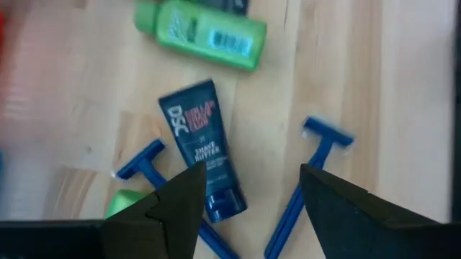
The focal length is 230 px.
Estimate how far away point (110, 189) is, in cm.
17.8
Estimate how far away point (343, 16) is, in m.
0.207
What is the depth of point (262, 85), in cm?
19.6
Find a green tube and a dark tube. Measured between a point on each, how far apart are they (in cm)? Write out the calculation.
Green tube: pixel (202, 34), depth ≈ 16.7 cm
Dark tube: pixel (203, 155), depth ≈ 17.1 cm
Difference in the image plane ≈ 8.7 cm
Depth difference = 17.1 − 16.7 = 0.4 cm
Distance = √(difference in the image plane² + depth difference²) = √(8.7² + 0.4²) = 8.7 cm
